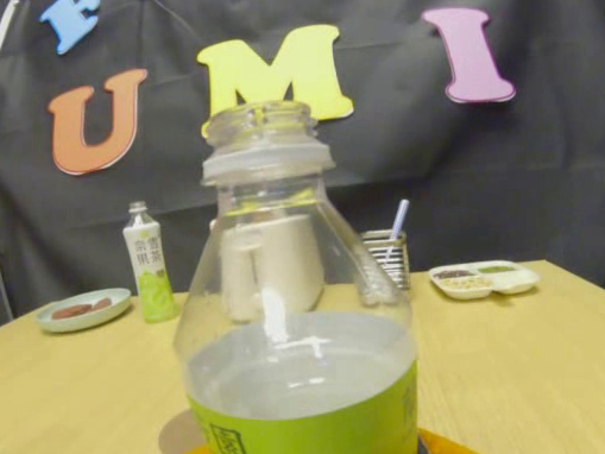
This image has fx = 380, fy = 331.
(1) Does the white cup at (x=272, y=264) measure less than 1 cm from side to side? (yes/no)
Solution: no
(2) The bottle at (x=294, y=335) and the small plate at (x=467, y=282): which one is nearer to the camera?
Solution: the bottle
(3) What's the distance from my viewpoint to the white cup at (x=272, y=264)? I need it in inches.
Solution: 4 in
